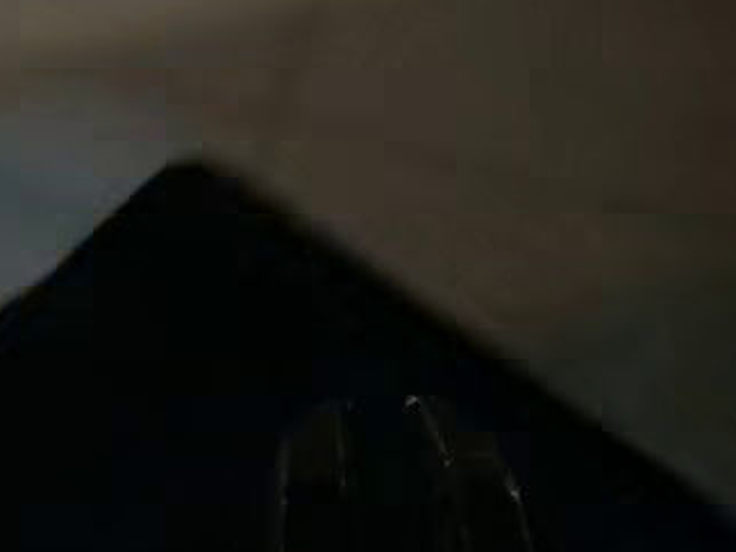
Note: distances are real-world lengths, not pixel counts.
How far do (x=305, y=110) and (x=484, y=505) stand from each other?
896mm

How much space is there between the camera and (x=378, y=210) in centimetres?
90.7

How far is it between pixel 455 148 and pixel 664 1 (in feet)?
0.993

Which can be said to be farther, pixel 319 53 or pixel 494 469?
pixel 319 53

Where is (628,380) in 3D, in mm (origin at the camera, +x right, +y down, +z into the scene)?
(244, 98, 864)

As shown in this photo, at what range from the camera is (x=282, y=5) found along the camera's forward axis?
39.86 inches

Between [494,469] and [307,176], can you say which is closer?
[494,469]

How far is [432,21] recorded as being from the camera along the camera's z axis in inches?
39.72

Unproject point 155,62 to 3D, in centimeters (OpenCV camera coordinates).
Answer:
(-22.6, -22.8, 97.1)

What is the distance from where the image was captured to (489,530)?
7.8 cm

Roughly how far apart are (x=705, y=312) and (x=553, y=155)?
0.704 ft

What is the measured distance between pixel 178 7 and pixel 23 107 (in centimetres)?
20.5

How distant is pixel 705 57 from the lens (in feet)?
3.272

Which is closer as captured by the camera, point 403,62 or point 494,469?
point 494,469

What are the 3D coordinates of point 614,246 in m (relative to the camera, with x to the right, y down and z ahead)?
(0.242, -0.029, 0.912)

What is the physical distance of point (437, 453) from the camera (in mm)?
86

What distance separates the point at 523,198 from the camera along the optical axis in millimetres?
925

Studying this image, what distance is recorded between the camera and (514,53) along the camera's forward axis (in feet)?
3.263

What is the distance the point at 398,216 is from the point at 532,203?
0.444 feet

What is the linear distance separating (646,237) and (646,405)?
170 millimetres

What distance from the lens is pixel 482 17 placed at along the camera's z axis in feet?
3.326
